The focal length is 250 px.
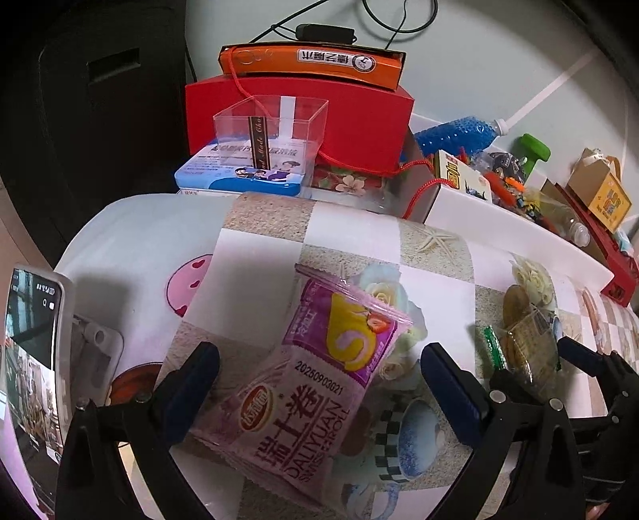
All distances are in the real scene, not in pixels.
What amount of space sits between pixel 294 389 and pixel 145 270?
140 mm

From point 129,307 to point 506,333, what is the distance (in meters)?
0.25

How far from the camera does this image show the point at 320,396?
78 millimetres

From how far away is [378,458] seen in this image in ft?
0.30

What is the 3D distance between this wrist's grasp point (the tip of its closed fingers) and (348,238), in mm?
66

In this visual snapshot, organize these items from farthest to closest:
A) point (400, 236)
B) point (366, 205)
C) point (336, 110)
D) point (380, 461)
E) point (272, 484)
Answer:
point (366, 205) → point (336, 110) → point (400, 236) → point (380, 461) → point (272, 484)

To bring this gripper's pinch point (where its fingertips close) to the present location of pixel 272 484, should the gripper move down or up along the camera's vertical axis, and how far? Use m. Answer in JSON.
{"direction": "down", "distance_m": 0.043}

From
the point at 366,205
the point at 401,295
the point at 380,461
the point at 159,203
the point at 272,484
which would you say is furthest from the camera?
the point at 366,205

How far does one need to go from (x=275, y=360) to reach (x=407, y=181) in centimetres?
25.6

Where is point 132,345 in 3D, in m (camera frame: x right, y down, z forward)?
(-0.111, 0.042, 0.112)

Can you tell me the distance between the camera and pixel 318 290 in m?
0.11

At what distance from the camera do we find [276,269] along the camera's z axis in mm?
140

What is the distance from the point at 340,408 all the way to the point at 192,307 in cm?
9.5

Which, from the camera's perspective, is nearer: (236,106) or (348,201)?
(236,106)

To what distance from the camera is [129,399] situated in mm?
91

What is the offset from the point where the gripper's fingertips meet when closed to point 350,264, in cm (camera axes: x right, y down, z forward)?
(2.0, -4.1, 1.4)

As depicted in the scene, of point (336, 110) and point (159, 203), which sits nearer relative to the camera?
point (159, 203)

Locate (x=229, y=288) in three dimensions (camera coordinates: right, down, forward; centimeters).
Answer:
(-5.0, 0.8, 13.3)

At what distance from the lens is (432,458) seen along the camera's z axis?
91 mm

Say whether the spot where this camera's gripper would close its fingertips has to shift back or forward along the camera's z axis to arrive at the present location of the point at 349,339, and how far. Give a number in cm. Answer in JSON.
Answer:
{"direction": "back", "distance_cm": 3.9}

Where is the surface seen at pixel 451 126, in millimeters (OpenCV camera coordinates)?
(232, -260, 325)

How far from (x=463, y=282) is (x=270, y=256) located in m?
0.13

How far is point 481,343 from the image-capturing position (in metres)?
0.13

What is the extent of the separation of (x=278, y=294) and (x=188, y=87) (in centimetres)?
32.3

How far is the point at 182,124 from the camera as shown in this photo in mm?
266

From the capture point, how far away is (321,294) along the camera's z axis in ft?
0.34

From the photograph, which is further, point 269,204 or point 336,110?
point 336,110
